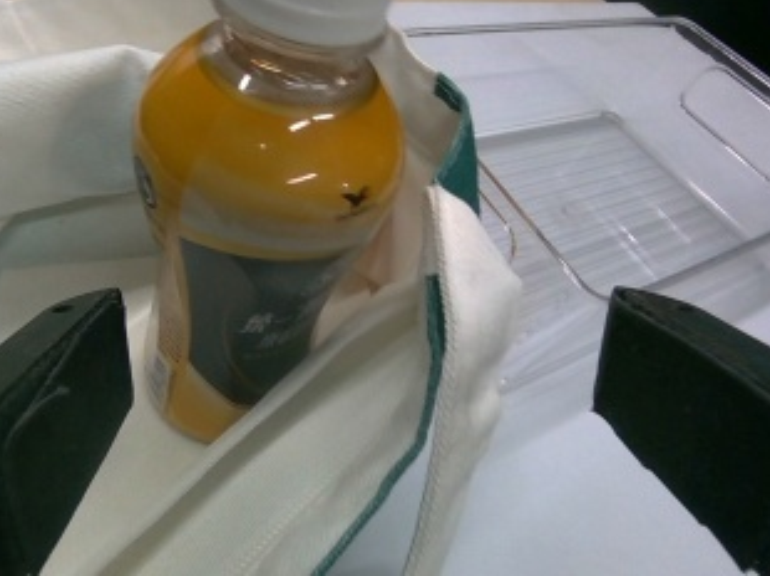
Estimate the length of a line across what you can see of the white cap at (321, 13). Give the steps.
True span ~ 2.5 cm
Endpoints: (234, 13), (386, 13)
Span in pixels = 386 - 234 = 152 px
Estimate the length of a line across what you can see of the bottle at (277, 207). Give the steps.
True span ~ 5.2 cm
Endpoints: (148, 214), (391, 202)
Span in pixels = sqrt((391 - 148)**2 + (214 - 202)**2) = 243 px
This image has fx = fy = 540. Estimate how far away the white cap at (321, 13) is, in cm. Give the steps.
Depth = focal length * true span / span in pixels = 540 * 2.5 / 152 = 8.9 cm
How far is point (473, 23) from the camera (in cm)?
43.6
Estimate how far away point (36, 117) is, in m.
0.154
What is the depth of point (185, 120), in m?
0.100
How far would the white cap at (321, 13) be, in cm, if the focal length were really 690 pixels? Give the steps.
Depth = focal length * true span / span in pixels = 690 * 2.5 / 152 = 11.3 cm
